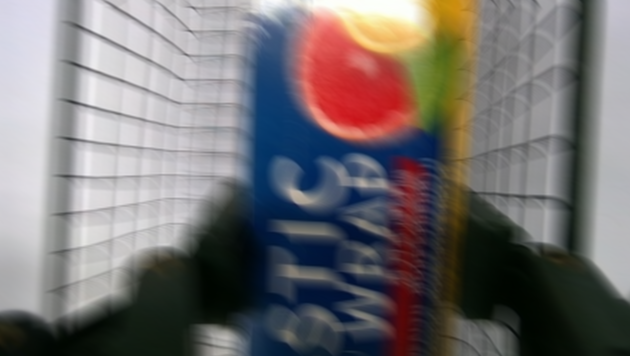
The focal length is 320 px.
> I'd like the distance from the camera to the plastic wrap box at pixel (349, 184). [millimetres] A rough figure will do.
65 mm
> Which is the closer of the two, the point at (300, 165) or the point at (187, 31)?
the point at (300, 165)
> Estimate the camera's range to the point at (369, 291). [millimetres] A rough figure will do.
66 mm
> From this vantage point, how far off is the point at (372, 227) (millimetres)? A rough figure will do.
65 mm
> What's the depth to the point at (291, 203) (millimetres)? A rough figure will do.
66 mm
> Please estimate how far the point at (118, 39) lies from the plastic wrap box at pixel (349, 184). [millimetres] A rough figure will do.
199 mm
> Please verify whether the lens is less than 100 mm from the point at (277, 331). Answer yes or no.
yes
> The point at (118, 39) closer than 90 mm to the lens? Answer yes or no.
no
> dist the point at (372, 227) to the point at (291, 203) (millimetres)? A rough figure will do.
17 mm
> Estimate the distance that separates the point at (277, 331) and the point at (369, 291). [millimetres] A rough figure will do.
21 mm
